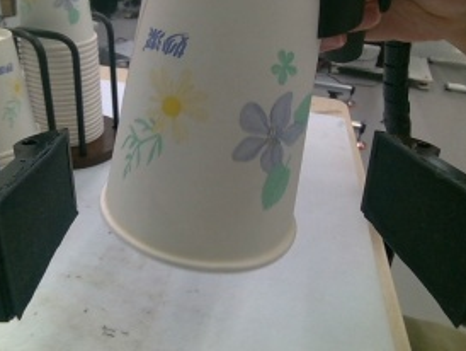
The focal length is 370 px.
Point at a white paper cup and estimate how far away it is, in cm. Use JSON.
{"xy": [199, 196], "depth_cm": 10.3}
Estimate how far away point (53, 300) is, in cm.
23.2
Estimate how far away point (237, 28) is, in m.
0.09
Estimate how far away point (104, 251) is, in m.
0.27
